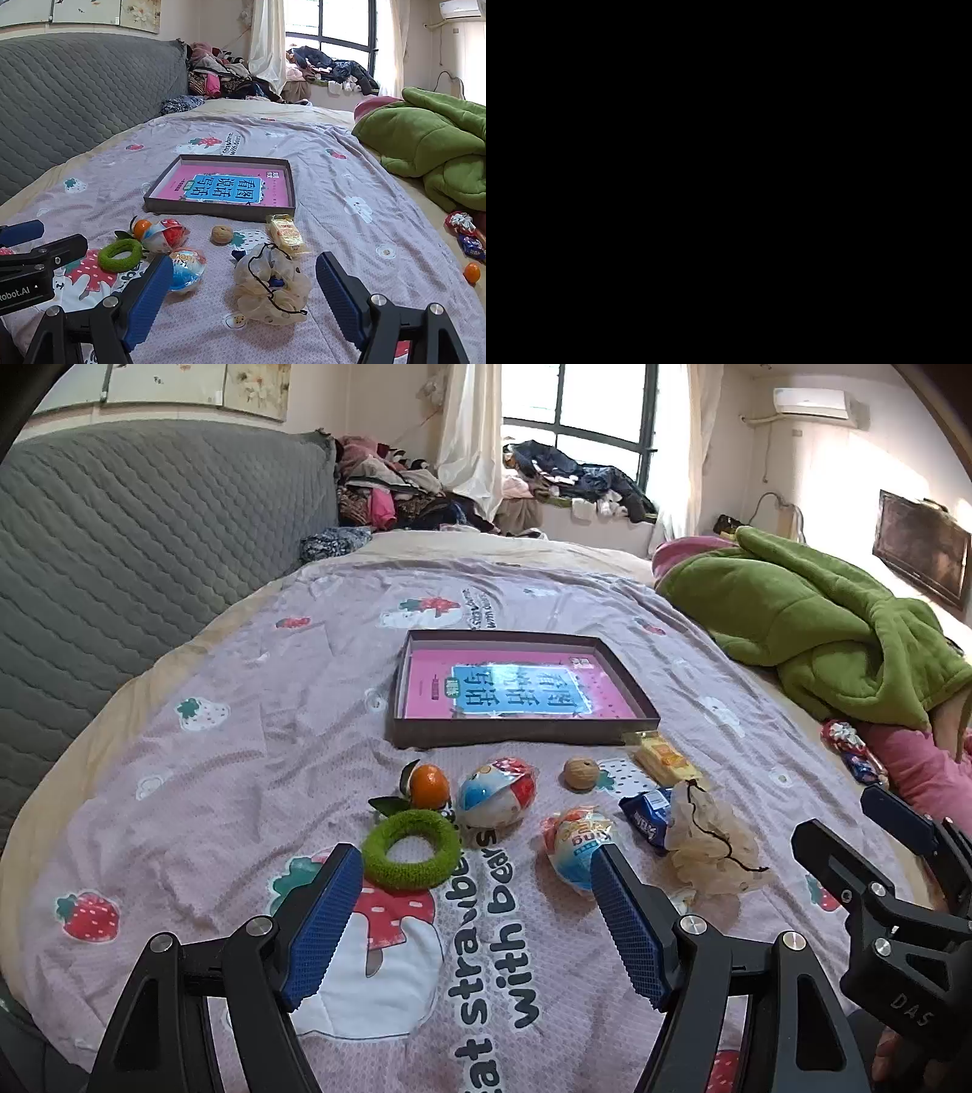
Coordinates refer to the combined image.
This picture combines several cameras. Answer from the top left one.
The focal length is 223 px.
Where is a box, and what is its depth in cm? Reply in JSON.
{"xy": [219, 211], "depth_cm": 40.9}
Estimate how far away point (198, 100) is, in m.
1.552
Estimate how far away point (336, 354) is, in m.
0.185
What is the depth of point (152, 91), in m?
1.233
